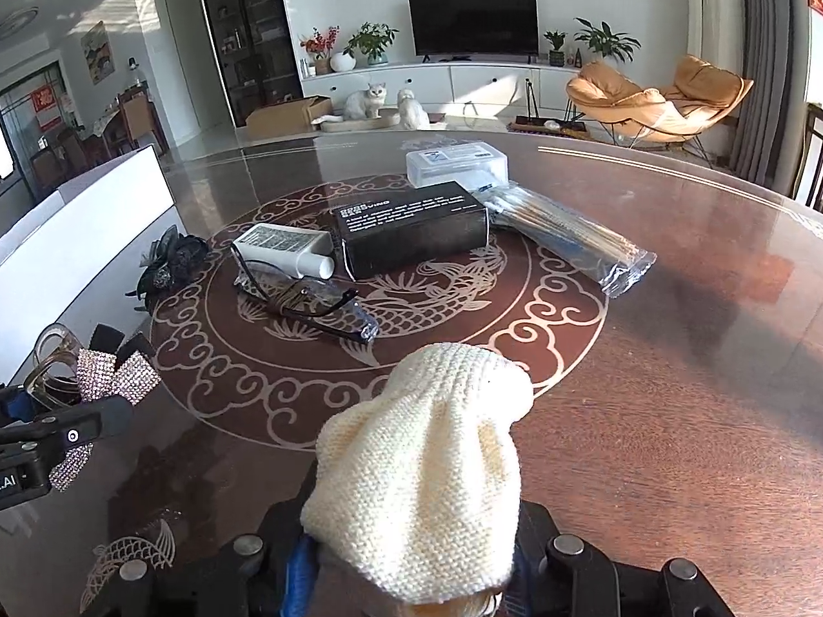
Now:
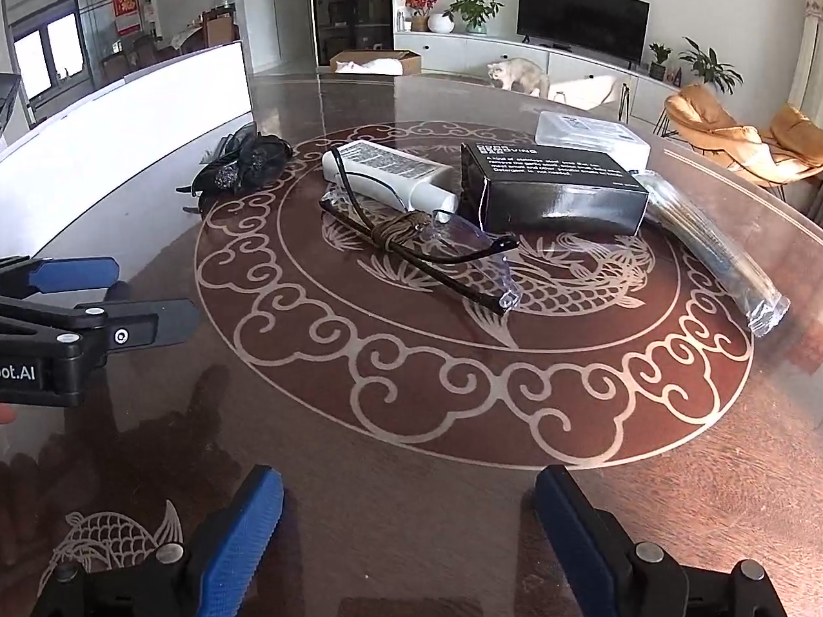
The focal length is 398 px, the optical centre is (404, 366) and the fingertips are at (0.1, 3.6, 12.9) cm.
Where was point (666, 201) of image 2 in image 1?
[514, 205]
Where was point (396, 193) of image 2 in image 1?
[282, 269]
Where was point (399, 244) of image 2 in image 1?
[290, 309]
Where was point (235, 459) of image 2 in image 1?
[202, 483]
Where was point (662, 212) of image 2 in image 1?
[510, 217]
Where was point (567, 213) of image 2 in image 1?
[419, 247]
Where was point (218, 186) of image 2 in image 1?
[157, 286]
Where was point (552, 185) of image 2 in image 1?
[399, 229]
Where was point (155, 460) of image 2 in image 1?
[148, 495]
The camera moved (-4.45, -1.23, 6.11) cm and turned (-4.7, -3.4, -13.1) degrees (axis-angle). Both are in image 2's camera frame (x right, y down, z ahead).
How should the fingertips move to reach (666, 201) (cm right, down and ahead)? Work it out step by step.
Same point in image 1: (514, 205)
Lens distortion: too large to triangulate
Depth by eye ≈ 20.5 cm
Right of the camera ≈ 17.5 cm
Down from the camera ≈ -11.0 cm
From the fingertips = (right, down, depth) − fingertips = (17.5, -11.0, 20.5) − (0.1, 3.6, 12.9) = (17.4, -14.6, 7.6) cm
Is that point where the fingertips would close? no
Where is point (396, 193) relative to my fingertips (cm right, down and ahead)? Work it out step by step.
Same point in image 1: (282, 269)
Lens distortion: too large to triangulate
Depth by eye ≈ 21.8 cm
Right of the camera ≈ -0.4 cm
Down from the camera ≈ -10.2 cm
From the fingertips = (right, down, depth) − fingertips = (-0.4, -10.2, 21.8) − (0.1, 3.6, 12.9) = (-0.5, -13.8, 8.9) cm
Is that point where the fingertips would close? no
